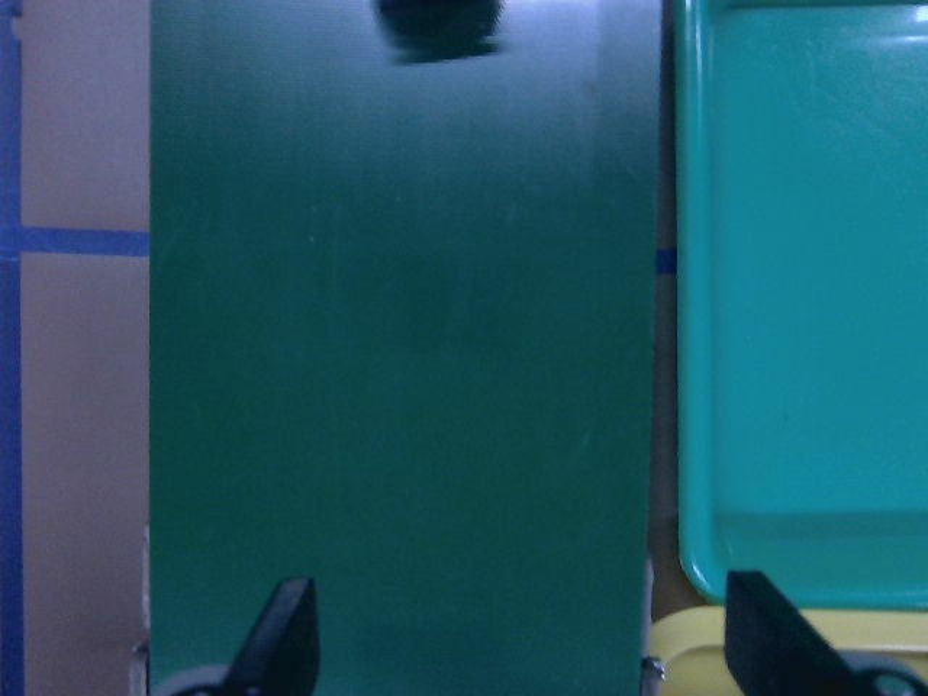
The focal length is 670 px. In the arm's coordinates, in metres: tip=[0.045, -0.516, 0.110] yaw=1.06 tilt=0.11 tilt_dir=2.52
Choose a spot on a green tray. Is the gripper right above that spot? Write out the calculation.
Green tray: pixel (804, 94)
Where the gripper would land: (504, 536)
Offset right in the image ≈ 0.125 m
Offset up in the image ≈ 0.154 m
Image right, in the arm's axes = (cos(yaw), sin(yaw)) = (cos(1.06), sin(1.06)) = (0.489, 0.872)
Image up, in the arm's axes = (-sin(yaw), cos(yaw)) = (-0.872, 0.489)
Move = offset right × image right + offset up × image up = 0.125 × (0.489, 0.872) + 0.154 × (-0.872, 0.489) = (-0.073, 0.184) m
New position = tip + move = (0.045, -0.516) + (-0.073, 0.184) = (-0.028, -0.332) m
Distance to move = √((-0.073)² + 0.184²) = 0.198 m
Lined up (within 0.02 m)? 0.198 ≥ 0.02, so no
